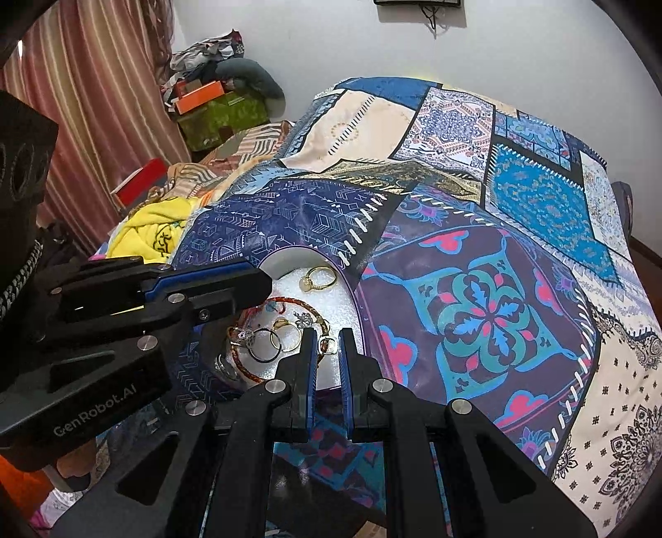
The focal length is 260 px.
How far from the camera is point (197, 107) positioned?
1108 millimetres

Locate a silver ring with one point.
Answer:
(265, 351)

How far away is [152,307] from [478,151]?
1.689 ft

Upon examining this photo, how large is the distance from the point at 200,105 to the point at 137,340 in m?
1.564

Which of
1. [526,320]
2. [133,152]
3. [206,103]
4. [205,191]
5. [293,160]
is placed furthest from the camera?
[133,152]

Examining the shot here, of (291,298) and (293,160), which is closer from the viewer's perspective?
(291,298)

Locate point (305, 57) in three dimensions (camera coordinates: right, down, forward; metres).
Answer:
(-0.096, -1.235, 1.070)

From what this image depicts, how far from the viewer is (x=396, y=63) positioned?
35.58 inches

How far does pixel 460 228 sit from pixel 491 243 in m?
0.028

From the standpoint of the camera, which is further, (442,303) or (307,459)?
(442,303)

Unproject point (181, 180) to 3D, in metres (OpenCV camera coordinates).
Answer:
(-0.490, -0.323, 0.744)

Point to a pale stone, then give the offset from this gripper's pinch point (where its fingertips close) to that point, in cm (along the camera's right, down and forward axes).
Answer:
(317, 278), offset (-0.4, -3.3, 3.7)

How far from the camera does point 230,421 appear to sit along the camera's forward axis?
6.5 cm

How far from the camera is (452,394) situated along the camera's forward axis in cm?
12.5

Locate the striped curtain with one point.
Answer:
(95, 91)

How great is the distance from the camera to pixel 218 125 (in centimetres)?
120.0

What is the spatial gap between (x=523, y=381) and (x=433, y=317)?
0.076 m

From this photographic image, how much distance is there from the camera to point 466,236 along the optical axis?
0.170 metres

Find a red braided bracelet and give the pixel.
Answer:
[290, 304]

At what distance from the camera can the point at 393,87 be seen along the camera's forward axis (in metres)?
0.475

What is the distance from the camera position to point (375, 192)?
8.66 inches
